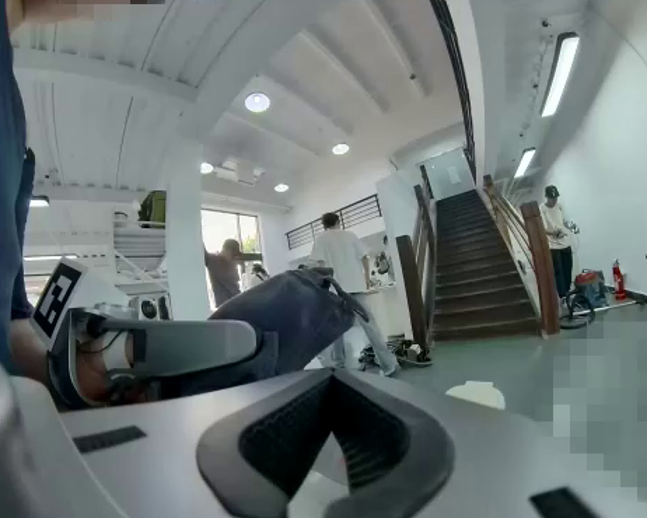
depth at the surface at x=502, y=182 (m): 3.54
the surface at x=325, y=132 vs the surface at x=514, y=294 nearer: surface at x=514, y=294
line length the surface at x=315, y=198 to the bin located at x=476, y=396 (m): 8.30
distance the surface at x=325, y=132 to the surface at x=193, y=249 (m): 6.29
viewer distance to the bin located at x=476, y=396 (m): 0.55
measured depth of the surface at x=184, y=133 (m): 1.59
